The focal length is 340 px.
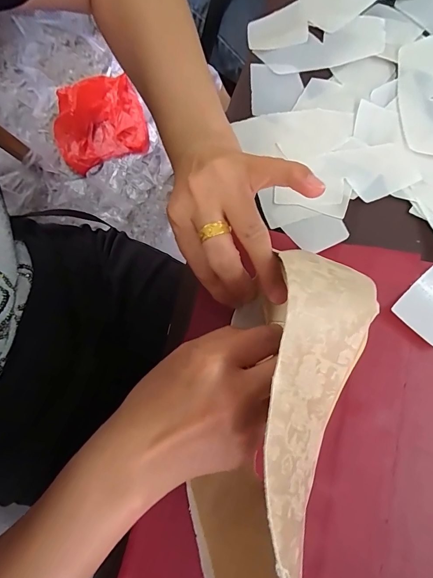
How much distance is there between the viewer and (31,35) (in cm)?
133.4

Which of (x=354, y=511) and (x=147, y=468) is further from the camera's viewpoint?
(x=354, y=511)

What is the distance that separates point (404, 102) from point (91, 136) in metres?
1.107

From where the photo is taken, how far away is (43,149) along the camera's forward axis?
1.192 m

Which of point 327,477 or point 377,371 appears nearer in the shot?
point 327,477

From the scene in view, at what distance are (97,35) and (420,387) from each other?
1.561 meters

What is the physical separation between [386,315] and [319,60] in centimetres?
27.0

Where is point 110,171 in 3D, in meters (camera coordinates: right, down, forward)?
(-0.347, -0.379, 1.173)

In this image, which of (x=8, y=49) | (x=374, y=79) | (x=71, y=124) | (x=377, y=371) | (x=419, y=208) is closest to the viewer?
(x=377, y=371)

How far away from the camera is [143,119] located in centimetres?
121.1

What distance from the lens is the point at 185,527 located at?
0.223 m

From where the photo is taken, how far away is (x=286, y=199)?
1.018 feet

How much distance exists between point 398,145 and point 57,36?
1.457 meters

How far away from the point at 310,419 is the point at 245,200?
129 millimetres

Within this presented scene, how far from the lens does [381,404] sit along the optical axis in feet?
0.792

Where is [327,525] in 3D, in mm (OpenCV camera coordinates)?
(75, 160, 213)

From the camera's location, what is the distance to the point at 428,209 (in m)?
0.309

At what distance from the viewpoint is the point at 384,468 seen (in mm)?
228

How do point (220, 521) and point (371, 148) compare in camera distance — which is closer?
point (220, 521)

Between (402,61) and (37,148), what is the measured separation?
116.7 centimetres

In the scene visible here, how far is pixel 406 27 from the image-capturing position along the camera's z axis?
370 mm

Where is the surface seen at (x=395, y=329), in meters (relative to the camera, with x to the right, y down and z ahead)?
(0.137, 0.032, 0.250)

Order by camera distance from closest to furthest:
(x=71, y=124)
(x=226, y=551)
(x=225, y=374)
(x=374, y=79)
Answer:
(x=225, y=374), (x=226, y=551), (x=374, y=79), (x=71, y=124)
